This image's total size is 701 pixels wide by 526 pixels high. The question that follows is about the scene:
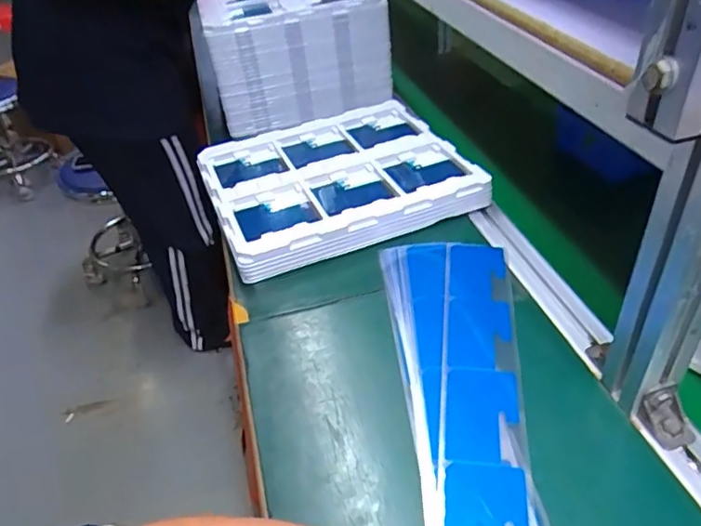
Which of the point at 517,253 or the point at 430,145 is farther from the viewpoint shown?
the point at 430,145

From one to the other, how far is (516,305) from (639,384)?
147mm

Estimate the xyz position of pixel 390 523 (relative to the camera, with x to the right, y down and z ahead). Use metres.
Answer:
(0.029, 0.189, 0.397)

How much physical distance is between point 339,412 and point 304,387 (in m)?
0.04

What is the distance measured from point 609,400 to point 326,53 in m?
0.59

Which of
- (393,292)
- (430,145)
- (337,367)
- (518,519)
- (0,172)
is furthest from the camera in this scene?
(0,172)

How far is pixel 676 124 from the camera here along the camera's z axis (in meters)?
0.28

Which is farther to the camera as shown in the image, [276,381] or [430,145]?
[430,145]

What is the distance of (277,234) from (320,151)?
0.20 metres

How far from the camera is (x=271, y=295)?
603mm

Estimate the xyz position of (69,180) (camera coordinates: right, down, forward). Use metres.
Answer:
(-0.795, -0.233, 1.549)

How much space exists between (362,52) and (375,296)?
412 millimetres

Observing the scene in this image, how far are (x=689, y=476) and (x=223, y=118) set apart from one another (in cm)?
74.0

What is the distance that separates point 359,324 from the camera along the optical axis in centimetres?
54.6

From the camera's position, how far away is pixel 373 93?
85.5cm

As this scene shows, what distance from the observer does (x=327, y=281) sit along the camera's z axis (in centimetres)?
61.4

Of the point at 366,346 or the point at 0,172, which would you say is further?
the point at 0,172

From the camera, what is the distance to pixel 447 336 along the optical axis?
51.8cm

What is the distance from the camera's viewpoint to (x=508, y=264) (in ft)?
1.94

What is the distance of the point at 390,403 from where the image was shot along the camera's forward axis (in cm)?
46.6

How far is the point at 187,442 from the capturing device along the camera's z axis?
1367 mm

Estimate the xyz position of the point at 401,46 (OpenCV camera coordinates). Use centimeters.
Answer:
(7.5, -32.2, 81.4)

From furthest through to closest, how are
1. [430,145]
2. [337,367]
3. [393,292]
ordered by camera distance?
[430,145] → [393,292] → [337,367]
